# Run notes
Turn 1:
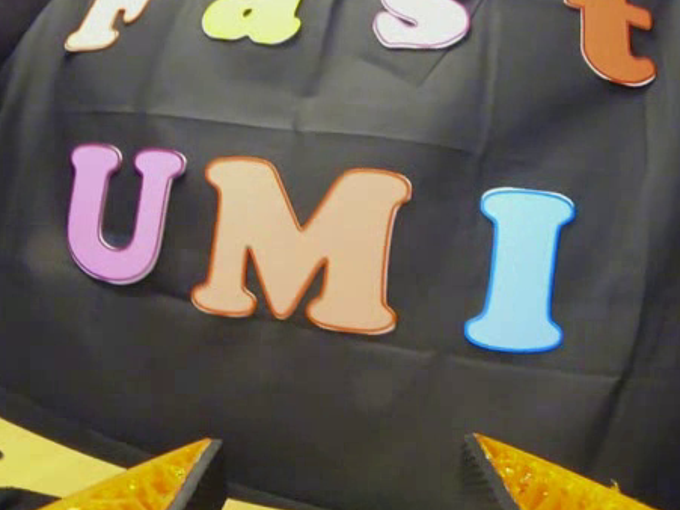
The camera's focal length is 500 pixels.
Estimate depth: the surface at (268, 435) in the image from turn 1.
~79.5 cm
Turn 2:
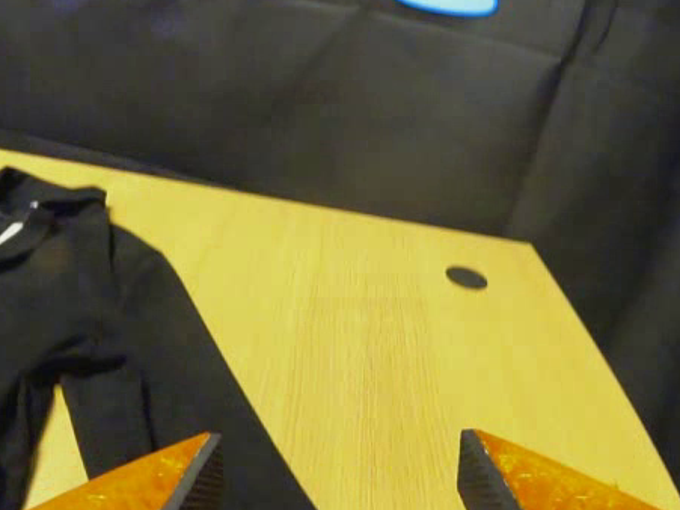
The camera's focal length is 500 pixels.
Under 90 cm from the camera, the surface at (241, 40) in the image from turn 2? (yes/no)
yes
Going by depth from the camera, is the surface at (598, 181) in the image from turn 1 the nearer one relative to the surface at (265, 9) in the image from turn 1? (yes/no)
yes
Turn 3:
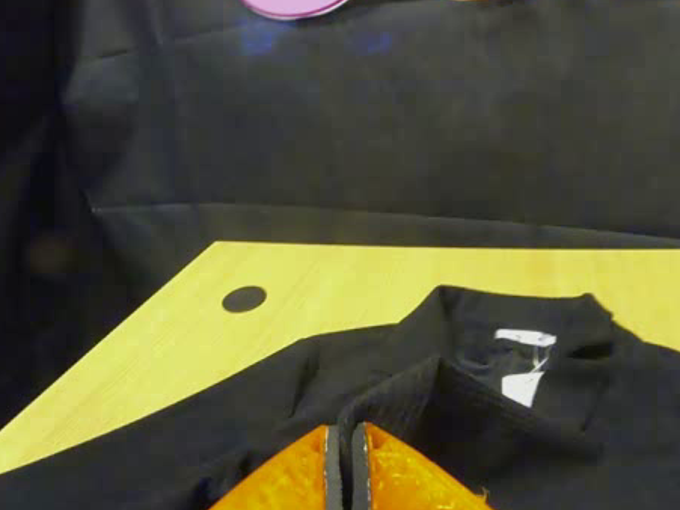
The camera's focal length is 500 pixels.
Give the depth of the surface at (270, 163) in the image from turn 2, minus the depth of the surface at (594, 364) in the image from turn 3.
45.8 cm
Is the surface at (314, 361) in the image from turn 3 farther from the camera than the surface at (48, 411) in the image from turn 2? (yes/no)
yes
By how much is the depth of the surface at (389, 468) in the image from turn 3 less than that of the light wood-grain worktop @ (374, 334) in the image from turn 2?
31.9 cm
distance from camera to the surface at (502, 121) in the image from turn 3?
~64.7 cm
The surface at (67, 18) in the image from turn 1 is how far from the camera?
~102.1 cm
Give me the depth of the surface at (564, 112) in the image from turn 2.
~69.3 cm
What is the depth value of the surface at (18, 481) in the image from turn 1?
~53.5 cm
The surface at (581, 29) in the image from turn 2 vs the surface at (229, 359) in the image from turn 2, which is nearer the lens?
the surface at (229, 359) in the image from turn 2
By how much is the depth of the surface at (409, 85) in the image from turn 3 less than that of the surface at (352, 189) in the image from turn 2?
12.6 cm
